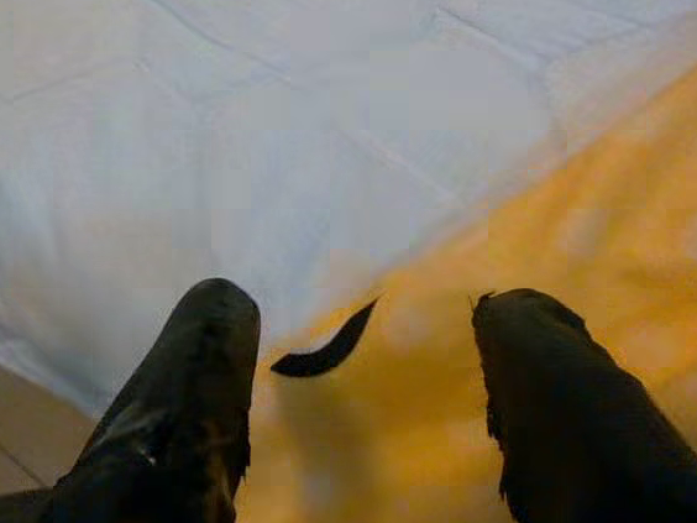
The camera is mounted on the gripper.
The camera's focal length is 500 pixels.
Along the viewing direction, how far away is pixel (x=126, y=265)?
about 156mm

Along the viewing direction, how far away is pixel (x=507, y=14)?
about 153mm

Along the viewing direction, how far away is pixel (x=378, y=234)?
about 138mm

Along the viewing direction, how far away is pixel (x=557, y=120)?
about 138mm

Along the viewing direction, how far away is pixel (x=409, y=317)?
about 130mm

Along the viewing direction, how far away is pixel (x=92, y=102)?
about 173mm

